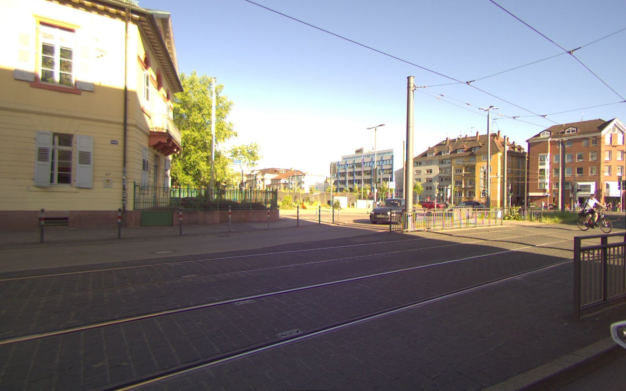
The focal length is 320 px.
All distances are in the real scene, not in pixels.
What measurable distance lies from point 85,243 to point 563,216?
1125 inches

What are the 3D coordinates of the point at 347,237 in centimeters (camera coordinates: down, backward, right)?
(126, -1079, 106)

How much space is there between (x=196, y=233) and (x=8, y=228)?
6.66 meters

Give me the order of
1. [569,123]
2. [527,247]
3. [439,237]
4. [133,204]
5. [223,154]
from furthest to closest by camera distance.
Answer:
1. [569,123]
2. [223,154]
3. [133,204]
4. [439,237]
5. [527,247]

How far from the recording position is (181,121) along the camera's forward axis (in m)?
53.6

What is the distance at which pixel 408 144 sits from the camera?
541 inches

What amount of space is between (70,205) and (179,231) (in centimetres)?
480

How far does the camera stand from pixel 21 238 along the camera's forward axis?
32.6 feet

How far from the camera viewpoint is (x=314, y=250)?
8223mm

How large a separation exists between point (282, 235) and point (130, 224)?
7.05 meters

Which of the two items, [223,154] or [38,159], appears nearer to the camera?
[38,159]

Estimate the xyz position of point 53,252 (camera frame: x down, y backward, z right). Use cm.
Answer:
(129, -797, -651)

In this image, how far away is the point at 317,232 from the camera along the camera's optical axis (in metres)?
13.1

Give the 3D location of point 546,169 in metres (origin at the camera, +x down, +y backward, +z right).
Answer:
(-6.76, -79.38, 57.13)

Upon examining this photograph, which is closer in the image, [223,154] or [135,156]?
[135,156]

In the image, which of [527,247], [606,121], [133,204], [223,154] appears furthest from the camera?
[606,121]

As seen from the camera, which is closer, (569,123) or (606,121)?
(606,121)

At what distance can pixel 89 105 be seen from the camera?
1308cm

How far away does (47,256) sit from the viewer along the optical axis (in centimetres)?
732

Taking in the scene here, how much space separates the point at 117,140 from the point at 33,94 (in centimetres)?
304

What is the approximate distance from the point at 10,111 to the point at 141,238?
7.08m

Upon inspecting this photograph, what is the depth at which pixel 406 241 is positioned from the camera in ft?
33.9

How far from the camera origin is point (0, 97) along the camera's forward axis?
11633 millimetres
